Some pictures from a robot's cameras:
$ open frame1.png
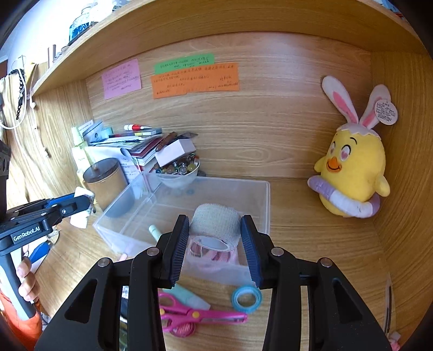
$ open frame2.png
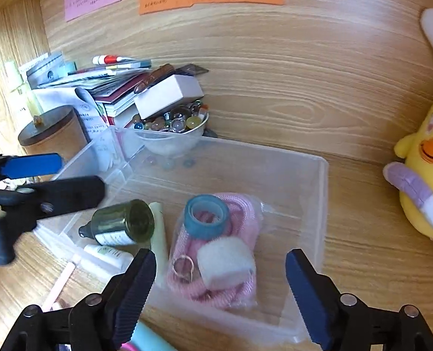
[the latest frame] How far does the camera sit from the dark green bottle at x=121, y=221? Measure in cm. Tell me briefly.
The dark green bottle at x=121, y=221 sits about 18.6 centimeters away.
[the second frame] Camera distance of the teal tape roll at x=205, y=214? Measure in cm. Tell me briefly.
Roughly 20.5 centimeters.
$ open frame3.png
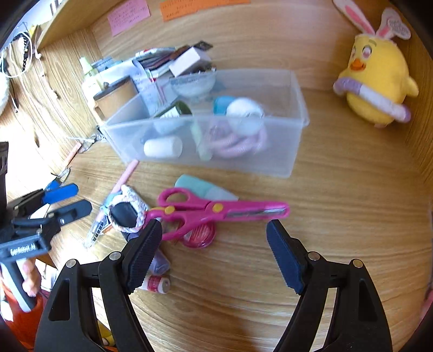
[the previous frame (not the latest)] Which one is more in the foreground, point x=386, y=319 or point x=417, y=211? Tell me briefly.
Point x=386, y=319 sits closer.
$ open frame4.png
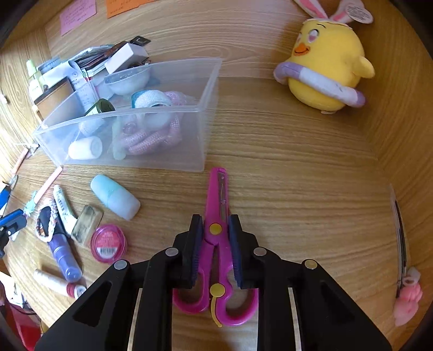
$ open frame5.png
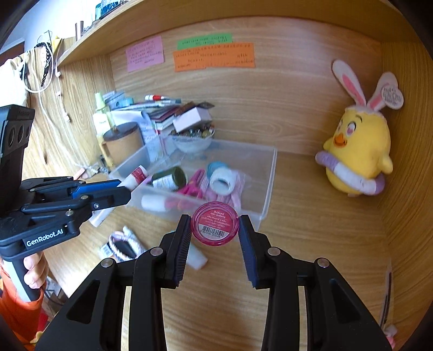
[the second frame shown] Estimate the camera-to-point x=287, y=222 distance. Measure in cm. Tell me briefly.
It's 23.7 centimeters away.
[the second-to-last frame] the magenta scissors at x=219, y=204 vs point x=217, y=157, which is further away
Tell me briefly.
That's point x=217, y=157.
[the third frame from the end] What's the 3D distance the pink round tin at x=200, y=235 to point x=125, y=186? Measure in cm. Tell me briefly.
Approximately 12.9 centimeters.
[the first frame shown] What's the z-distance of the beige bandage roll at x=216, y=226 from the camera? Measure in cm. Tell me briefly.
11.0 centimeters or so.
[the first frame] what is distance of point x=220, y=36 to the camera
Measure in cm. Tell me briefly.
About 24.5 centimeters from the camera.
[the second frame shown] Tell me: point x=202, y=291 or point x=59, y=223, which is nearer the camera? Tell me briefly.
Point x=202, y=291, by the look of it.
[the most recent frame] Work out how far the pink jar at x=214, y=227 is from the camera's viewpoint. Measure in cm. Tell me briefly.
That's 11.5 centimeters.
